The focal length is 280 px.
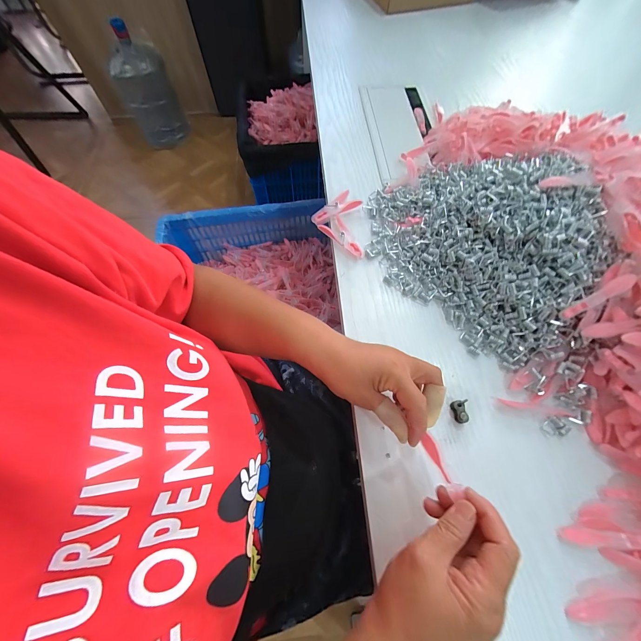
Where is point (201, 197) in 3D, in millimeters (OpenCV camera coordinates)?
(-645, -665, 1544)

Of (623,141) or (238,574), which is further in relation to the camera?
(623,141)

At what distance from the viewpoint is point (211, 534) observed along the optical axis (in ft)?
0.643

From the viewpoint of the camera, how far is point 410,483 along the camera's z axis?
0.287 meters

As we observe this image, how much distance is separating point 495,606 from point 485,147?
53.8cm

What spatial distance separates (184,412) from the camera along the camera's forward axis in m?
0.208

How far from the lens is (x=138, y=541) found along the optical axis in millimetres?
169

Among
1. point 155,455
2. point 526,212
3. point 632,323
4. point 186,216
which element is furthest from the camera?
point 186,216

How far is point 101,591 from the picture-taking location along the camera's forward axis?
156 mm

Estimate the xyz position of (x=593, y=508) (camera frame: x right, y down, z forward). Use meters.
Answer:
(0.266, 0.183, 0.277)

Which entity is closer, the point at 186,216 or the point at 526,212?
the point at 526,212

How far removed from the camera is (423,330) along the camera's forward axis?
0.364 m

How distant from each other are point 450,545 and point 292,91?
4.765ft

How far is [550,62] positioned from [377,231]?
3.751ft

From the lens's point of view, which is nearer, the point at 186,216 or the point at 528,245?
the point at 528,245

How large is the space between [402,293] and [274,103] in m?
1.139

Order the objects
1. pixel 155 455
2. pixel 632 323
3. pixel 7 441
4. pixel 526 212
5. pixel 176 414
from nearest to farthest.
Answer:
pixel 7 441, pixel 155 455, pixel 176 414, pixel 632 323, pixel 526 212

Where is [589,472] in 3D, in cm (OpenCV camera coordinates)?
(27.7, 15.7, 29.3)

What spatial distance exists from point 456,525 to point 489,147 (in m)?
0.503

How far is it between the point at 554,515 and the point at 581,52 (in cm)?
137.6

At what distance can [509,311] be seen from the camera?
1.122 feet

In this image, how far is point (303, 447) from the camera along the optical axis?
1.096ft

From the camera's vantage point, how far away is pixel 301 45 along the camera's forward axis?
1.255 metres
